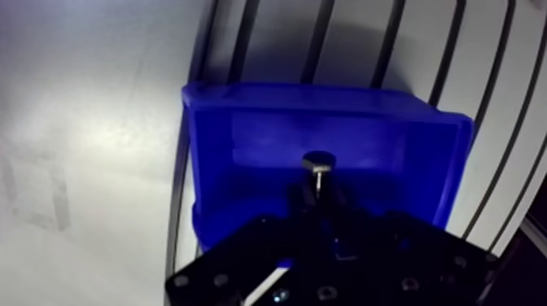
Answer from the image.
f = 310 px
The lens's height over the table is 21cm.
